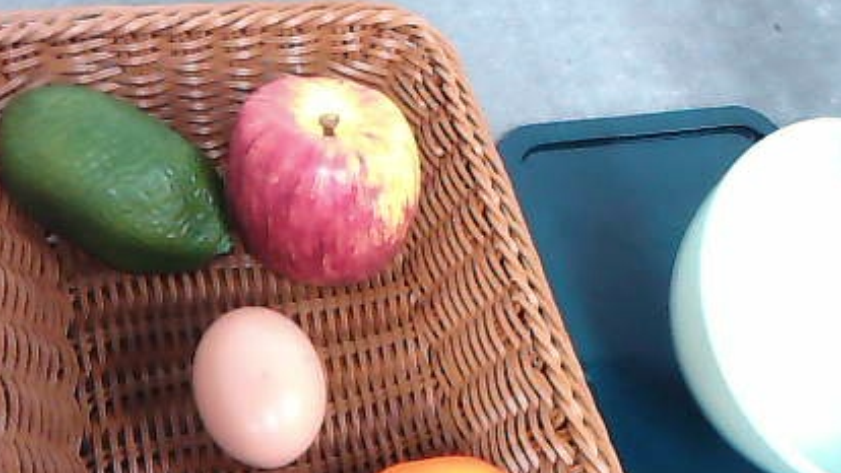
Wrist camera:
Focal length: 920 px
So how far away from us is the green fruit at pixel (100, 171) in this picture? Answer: Estimated at 312 mm.
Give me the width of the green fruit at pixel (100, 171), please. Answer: Probably around 53 mm.
